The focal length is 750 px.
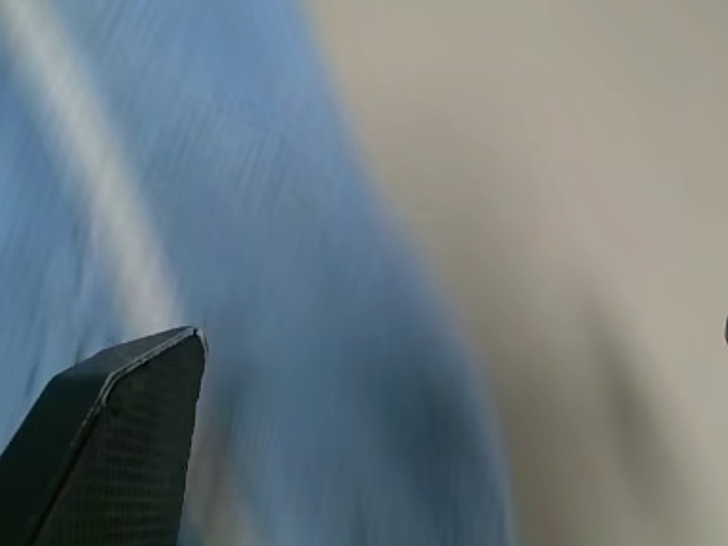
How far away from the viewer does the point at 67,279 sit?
126mm

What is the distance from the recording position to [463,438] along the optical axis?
5.50 inches

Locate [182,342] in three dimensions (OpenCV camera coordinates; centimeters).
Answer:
(-2.3, 0.9, 9.6)

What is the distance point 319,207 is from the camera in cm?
15.2

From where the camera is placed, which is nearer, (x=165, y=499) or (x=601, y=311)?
(x=165, y=499)

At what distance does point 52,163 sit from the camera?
13.4cm

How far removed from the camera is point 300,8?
0.177 meters

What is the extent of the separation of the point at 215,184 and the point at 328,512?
0.212 feet

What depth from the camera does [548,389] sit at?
6.12 inches

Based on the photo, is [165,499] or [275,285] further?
[275,285]

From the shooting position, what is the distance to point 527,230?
0.576 ft

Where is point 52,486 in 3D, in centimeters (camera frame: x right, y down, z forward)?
(-2.6, 1.8, 6.2)

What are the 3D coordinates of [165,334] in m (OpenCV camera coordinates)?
(-0.025, 0.008, 0.096)

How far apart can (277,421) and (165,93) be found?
0.225 ft

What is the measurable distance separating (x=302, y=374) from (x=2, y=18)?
86 mm

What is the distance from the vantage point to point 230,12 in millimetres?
166

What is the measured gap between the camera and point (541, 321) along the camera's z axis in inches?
6.46

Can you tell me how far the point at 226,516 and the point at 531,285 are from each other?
0.284 ft

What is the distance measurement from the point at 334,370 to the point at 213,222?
3.6cm

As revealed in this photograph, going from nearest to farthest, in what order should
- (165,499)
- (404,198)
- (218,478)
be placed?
(165,499) < (218,478) < (404,198)

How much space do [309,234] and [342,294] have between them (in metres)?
0.014

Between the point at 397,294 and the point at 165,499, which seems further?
the point at 397,294

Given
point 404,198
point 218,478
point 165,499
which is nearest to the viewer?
point 165,499
